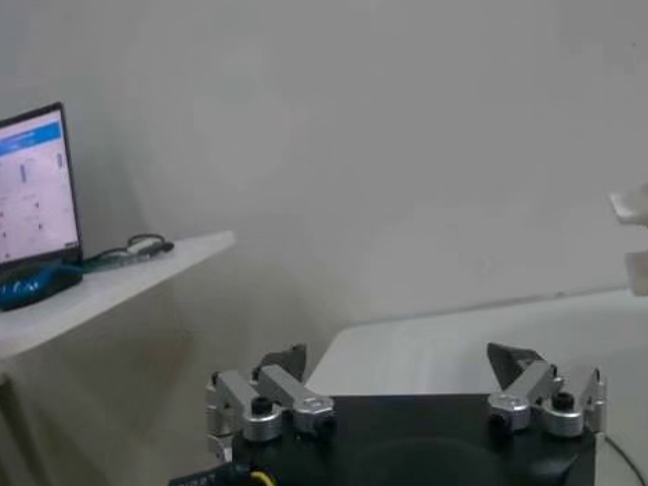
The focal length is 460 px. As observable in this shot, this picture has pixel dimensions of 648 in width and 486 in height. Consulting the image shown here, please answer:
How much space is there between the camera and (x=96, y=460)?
3.471ft

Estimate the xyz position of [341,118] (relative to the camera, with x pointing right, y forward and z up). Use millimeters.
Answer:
(29, 686, 188)

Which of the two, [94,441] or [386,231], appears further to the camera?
[94,441]

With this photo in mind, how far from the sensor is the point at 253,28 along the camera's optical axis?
2.293 feet

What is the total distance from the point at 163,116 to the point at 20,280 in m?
0.389

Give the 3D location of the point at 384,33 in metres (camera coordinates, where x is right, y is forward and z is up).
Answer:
(0.087, 0.635, 0.295)

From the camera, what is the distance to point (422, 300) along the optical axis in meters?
0.712

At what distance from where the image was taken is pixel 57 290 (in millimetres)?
510

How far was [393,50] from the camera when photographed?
637 millimetres

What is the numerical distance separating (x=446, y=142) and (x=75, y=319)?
0.499 metres

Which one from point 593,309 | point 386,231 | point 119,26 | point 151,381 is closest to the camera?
point 593,309

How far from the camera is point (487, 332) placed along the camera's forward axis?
0.599 metres

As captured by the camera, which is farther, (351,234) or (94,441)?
(94,441)

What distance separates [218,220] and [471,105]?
454mm

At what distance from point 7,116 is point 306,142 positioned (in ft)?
1.930

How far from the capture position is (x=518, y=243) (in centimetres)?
64.1

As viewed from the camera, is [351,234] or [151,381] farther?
[151,381]

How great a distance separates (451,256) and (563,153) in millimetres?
215

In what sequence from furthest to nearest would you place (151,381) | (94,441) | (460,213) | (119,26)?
(94,441) > (151,381) > (119,26) > (460,213)

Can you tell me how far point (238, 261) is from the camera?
80.8 cm

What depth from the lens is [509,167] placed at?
0.620 m

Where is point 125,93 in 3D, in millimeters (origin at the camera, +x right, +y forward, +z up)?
(-332, 804, 252)

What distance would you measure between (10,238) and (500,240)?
30.30 inches
